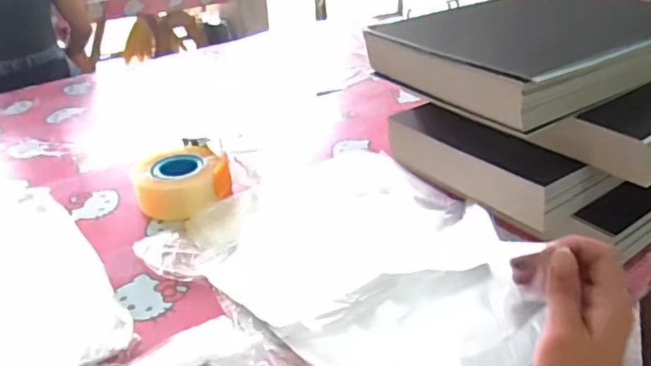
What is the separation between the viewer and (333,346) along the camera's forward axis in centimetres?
52.8

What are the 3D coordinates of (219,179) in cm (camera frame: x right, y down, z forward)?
(-14.7, -0.3, 77.3)

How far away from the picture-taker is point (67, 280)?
62.1 cm

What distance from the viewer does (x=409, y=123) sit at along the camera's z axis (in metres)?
0.735

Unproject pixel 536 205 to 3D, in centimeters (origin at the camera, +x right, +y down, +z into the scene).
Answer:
(23.0, 2.5, 57.7)

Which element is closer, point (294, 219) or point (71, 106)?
point (294, 219)

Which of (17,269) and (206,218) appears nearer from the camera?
(17,269)

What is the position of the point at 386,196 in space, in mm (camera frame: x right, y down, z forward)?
(87, 20, 760)

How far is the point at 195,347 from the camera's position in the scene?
1.192 ft

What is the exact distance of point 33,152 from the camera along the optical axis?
98.4 centimetres

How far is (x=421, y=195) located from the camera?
77.0 centimetres

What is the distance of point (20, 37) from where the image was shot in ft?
5.465

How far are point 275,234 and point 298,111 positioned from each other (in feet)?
1.617

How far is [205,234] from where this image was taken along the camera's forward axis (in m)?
0.715

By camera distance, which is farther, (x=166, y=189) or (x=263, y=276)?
(x=166, y=189)

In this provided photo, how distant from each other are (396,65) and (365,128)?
1.092 feet

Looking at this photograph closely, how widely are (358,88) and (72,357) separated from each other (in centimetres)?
84.9

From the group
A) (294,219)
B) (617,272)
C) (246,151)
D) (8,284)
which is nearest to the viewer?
(617,272)

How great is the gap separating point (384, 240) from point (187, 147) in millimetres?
339

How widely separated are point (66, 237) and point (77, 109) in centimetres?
52.7

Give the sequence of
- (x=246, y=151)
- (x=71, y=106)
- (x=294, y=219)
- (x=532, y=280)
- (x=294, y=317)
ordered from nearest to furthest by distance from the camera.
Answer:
(x=532, y=280) < (x=294, y=317) < (x=294, y=219) < (x=246, y=151) < (x=71, y=106)

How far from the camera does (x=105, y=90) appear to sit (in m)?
1.274

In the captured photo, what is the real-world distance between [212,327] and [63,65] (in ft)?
5.055
